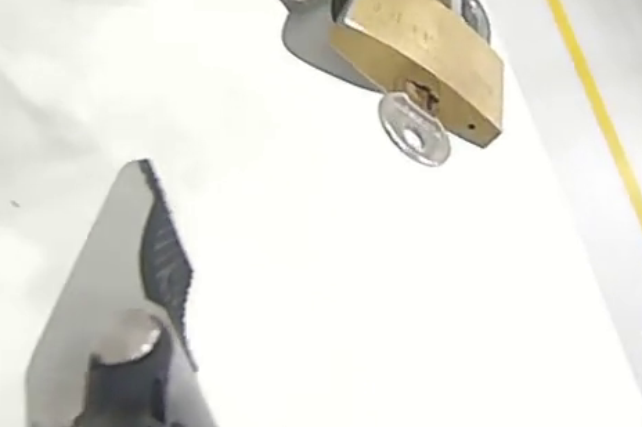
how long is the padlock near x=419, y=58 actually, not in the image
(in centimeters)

Best guess, 4.7 centimeters.

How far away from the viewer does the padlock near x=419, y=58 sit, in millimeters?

160 millimeters from the camera.

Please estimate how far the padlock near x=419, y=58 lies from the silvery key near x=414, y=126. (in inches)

It comes to 0.8 inches.

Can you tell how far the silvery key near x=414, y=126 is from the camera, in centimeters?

Looks like 17.3 centimeters.

